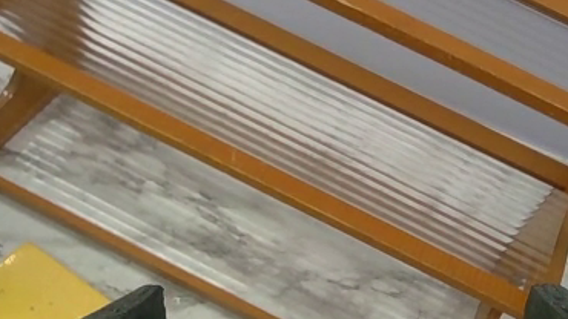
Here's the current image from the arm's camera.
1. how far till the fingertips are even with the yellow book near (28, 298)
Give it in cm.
18 cm
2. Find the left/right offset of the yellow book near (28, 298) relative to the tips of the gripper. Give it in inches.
left 11 in
